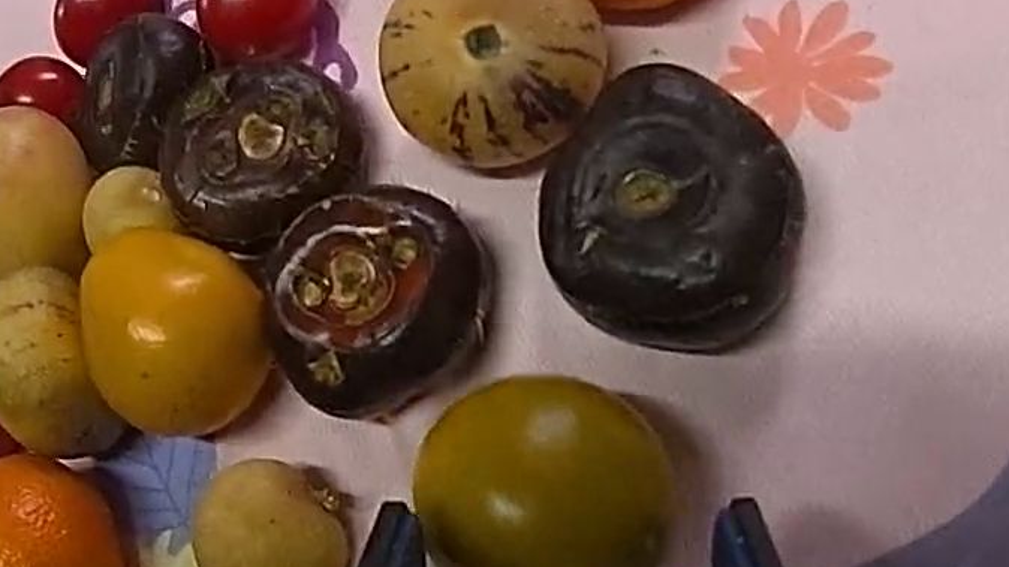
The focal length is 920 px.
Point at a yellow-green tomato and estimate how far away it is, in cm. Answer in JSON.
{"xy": [544, 501], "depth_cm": 12.3}
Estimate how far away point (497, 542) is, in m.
0.12
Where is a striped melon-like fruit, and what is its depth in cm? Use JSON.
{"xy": [491, 60], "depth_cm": 15.8}
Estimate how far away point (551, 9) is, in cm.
15.9
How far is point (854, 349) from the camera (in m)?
0.15
